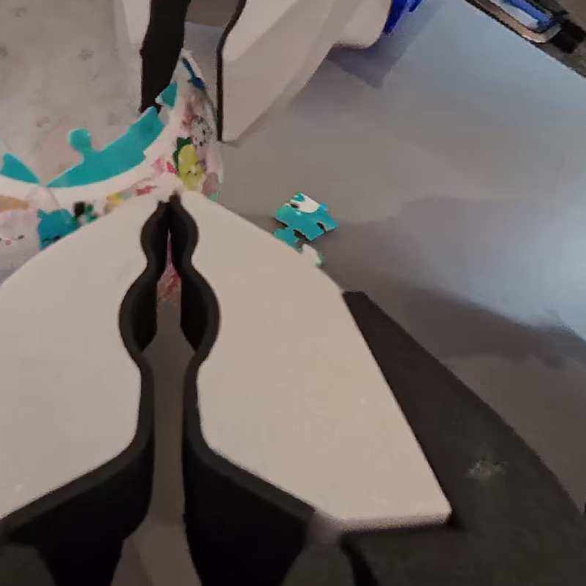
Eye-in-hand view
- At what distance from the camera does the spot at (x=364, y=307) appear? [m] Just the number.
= 0.097
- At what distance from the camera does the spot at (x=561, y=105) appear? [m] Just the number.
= 0.551
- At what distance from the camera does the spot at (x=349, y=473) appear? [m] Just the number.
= 0.072
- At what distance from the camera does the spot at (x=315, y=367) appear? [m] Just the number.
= 0.085
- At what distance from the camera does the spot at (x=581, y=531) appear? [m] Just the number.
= 0.071
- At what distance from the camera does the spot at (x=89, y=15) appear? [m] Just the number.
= 0.142
